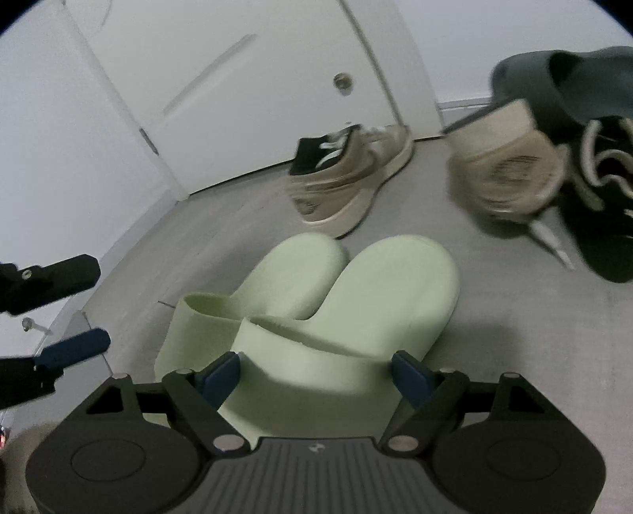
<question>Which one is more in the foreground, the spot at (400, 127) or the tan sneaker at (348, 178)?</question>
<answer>The tan sneaker at (348, 178) is nearer.</answer>
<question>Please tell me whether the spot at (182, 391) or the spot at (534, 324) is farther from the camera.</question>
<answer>The spot at (534, 324) is deeper.</answer>
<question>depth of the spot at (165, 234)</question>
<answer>The spot at (165, 234) sits about 760 mm away.</answer>
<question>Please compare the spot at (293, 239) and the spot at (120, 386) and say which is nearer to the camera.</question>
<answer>Pretty sure it's the spot at (120, 386).</answer>
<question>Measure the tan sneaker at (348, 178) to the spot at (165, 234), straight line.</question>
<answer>664 mm or so.</answer>
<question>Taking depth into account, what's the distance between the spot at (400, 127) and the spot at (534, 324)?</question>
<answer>That's roughly 361 mm.</answer>
